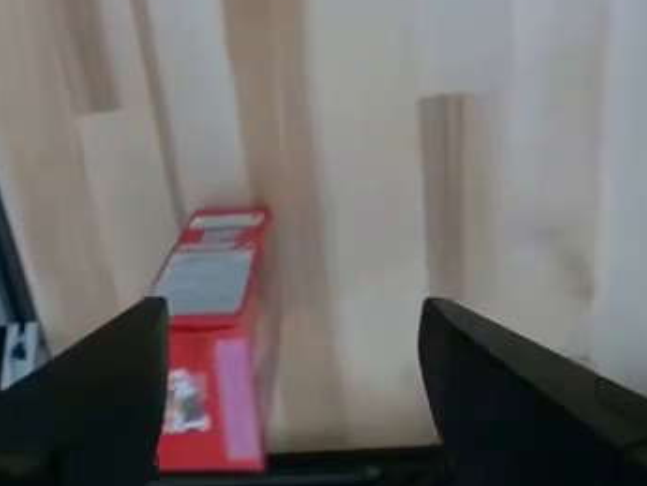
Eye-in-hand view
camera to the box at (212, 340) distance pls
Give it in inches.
about 8.6 in
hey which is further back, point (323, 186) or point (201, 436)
point (323, 186)
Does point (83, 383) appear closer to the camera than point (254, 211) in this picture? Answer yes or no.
yes
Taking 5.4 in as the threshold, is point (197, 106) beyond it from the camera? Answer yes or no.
yes
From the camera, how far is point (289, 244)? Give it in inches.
about 13.4 in
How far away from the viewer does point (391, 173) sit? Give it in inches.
about 12.7 in
